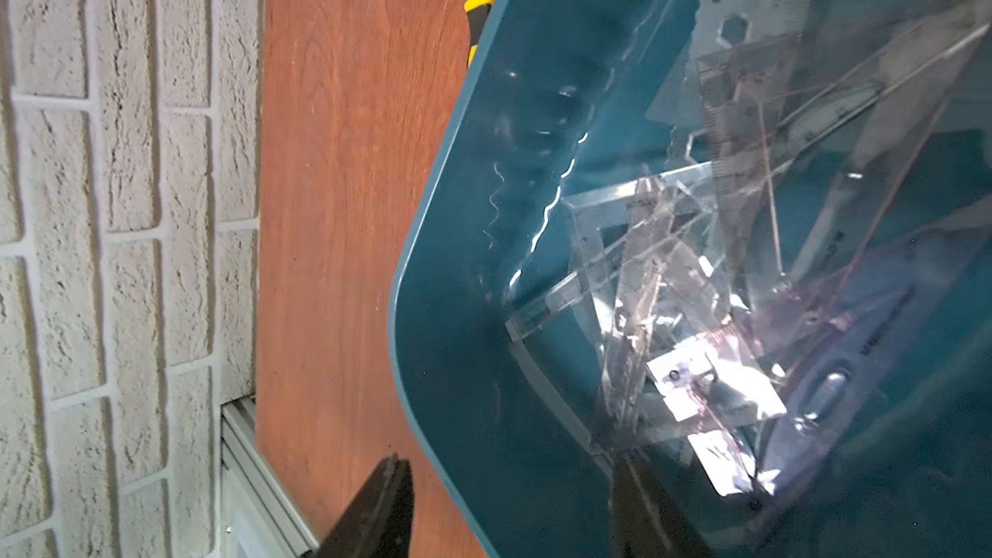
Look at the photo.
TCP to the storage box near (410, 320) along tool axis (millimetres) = 95
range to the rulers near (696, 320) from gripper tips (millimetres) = 100
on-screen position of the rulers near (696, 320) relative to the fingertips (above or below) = above
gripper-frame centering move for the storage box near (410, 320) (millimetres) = 48 left and 32 down
